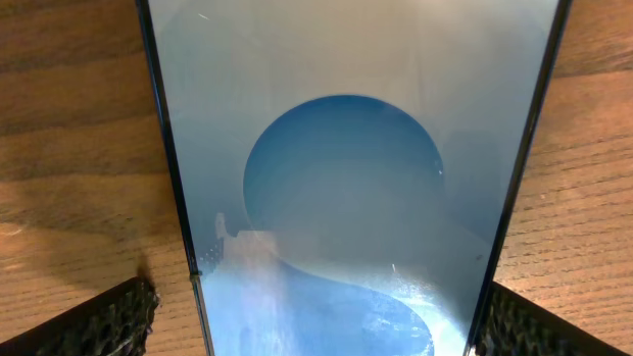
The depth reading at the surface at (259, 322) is 0.09 metres.
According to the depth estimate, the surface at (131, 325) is 0.08 metres from the camera.
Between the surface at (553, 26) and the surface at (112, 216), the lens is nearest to the surface at (553, 26).
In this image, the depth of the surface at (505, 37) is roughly 0.06 metres.
